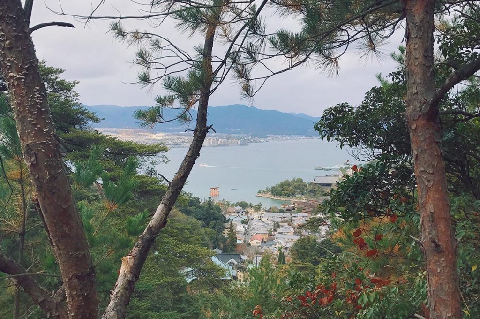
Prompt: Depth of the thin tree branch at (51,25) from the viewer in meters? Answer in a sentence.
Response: The camera is 3.37 m from the thin tree branch at (51,25).

